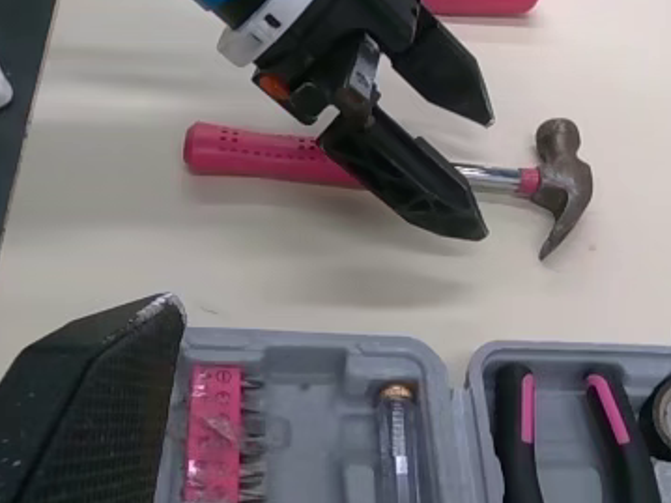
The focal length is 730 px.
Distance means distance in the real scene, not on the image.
Prompt: How far do you reckon the spot at column 215, row 464 is from the spot at column 470, row 305? Tell me briefly.
Response: Around 12.1 centimetres, point to point.

Prompt: What's the range from the camera to the spot at column 10, row 399? Tell me briefly.
Response: About 6.8 centimetres from the camera.

Prompt: Can you estimate how far the spot at column 157, row 182 is from the spot at column 195, row 440? Tell me briefly.
Response: Around 12.9 centimetres.

Prompt: Find out if the spot at column 195, row 440 is farther than 10 centimetres from the camera
(yes/no)
Response: Yes

Prompt: which one closer to camera, the spot at column 470, row 305 or the spot at column 219, row 500? Tell me briefly.
Response: Going with the spot at column 219, row 500.

Prompt: Not the pixel distance, the real one: how far is the spot at column 10, row 399 from the spot at column 219, row 500? Tell me briefly.
Response: Roughly 15.7 centimetres.

